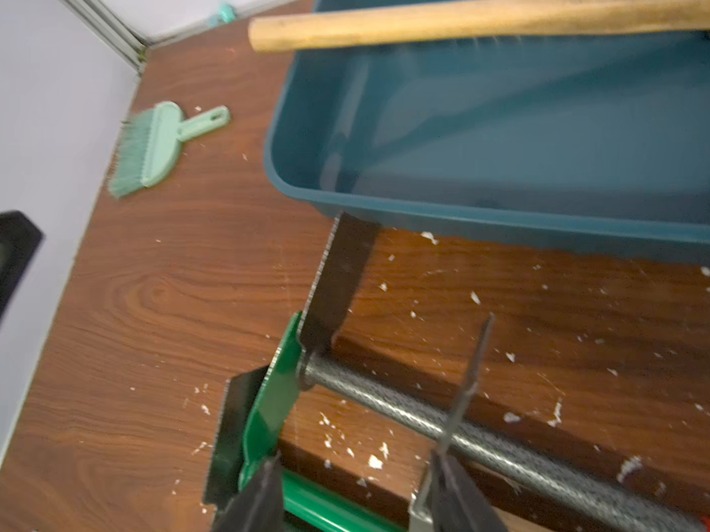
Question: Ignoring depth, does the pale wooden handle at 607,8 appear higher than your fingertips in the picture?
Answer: yes

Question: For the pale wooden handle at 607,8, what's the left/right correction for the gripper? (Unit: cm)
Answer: right 15.2 cm

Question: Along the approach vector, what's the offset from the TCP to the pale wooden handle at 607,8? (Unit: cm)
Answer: approx. 19.5 cm

